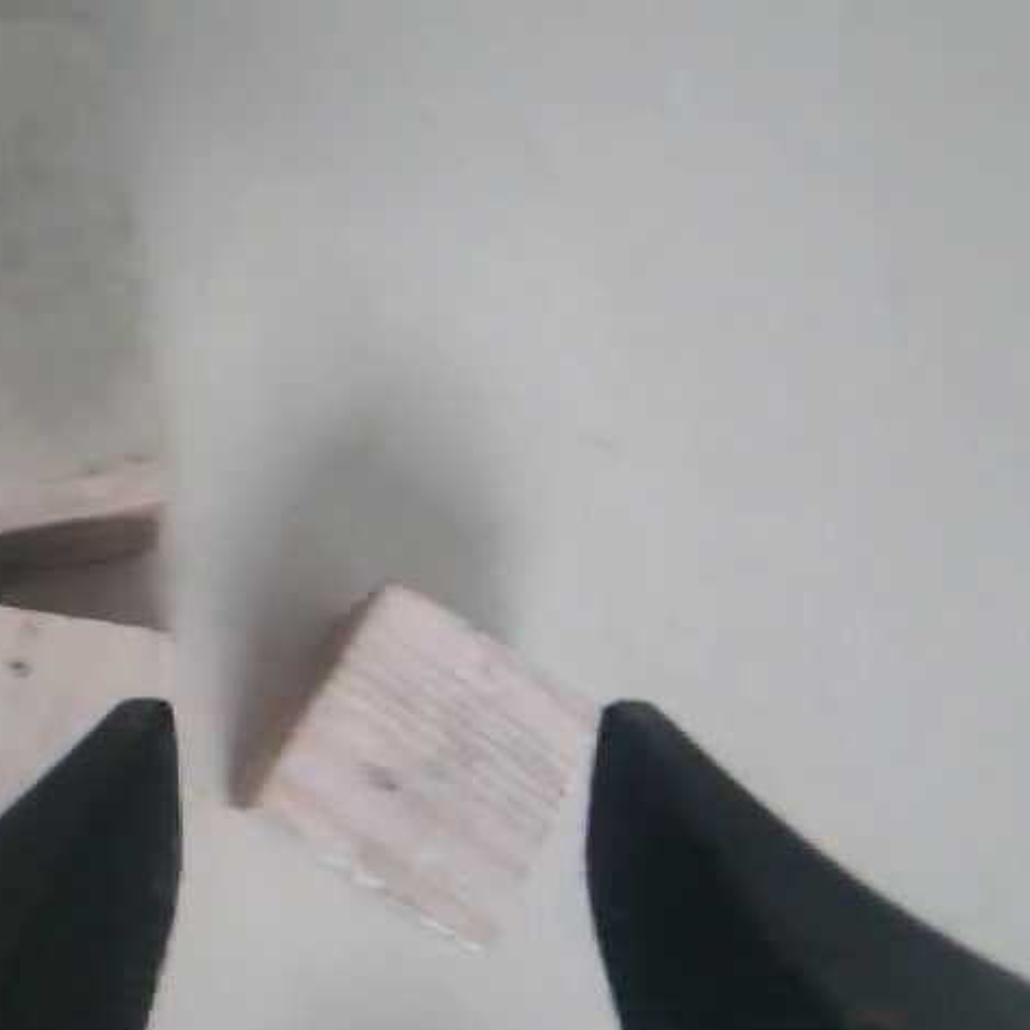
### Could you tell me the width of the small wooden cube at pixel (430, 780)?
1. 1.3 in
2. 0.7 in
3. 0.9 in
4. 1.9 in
4. 1.9 in

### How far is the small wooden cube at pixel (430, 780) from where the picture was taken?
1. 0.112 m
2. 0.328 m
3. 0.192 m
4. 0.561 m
3. 0.192 m

